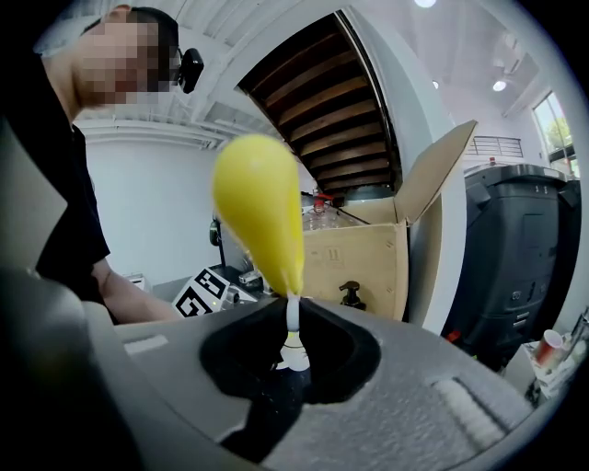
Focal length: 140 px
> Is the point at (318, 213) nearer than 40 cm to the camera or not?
No.
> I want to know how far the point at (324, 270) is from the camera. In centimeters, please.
40.1 cm.
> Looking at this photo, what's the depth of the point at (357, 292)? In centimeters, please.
34.5 cm.
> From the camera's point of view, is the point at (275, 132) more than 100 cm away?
Yes.
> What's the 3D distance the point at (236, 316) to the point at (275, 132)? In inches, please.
115.8 in.
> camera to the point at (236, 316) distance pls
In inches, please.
2.6 in.
